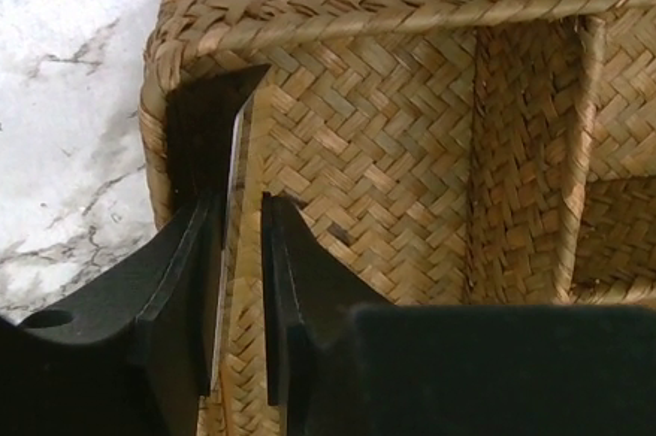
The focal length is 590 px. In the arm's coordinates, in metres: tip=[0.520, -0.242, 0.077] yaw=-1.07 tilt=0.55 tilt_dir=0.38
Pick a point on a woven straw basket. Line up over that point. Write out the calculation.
Woven straw basket: at (499, 126)
Where the gripper would land: (236, 141)
Gap right in the image ≈ 0.079 m
Gap up in the image ≈ 0.011 m
Image right, in the arm's axes = (cos(yaw), sin(yaw)) = (cos(-1.07), sin(-1.07)) = (0.480, -0.877)
Image up, in the arm's axes = (-sin(yaw), cos(yaw)) = (0.877, 0.480)
Move = gap right * image right + gap up * image up = 0.079 * (0.480, -0.877) + 0.011 * (0.877, 0.480) = (0.048, -0.064) m
Target = tip + move = (0.520, -0.242) + (0.048, -0.064) = (0.568, -0.306) m
Distance to move = sqrt(0.048^2 + (-0.064)^2) = 0.080 m
Lined up before moving (within 0.02 m)? 0.080 >= 0.02, so no
